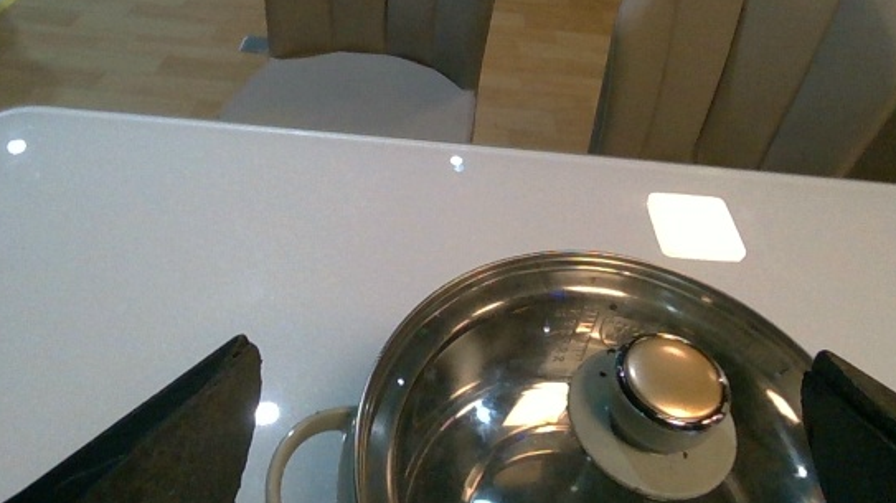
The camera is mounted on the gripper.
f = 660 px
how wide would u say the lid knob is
~0.044 meters

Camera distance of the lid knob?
~0.244 meters

